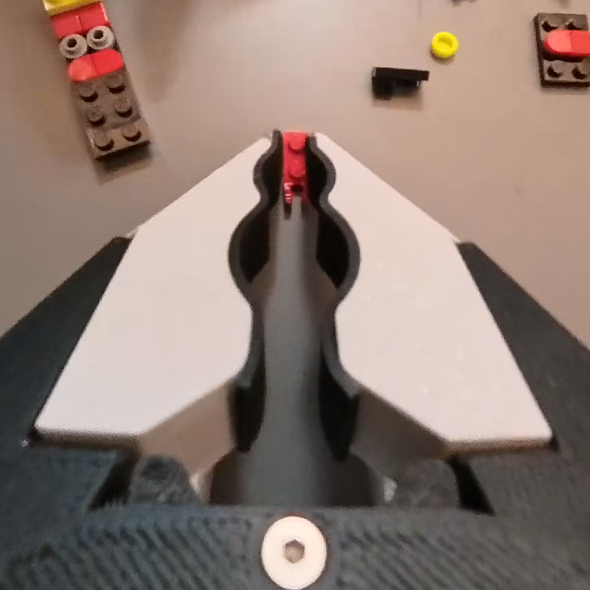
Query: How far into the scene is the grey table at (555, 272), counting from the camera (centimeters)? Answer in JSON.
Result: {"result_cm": 15.4}
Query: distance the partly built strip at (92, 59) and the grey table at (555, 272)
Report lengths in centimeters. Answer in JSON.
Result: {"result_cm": 14.8}
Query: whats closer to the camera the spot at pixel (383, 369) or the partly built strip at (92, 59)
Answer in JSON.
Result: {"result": "spot at pixel (383, 369)"}
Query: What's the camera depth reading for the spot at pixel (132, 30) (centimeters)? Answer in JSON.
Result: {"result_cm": 15.4}
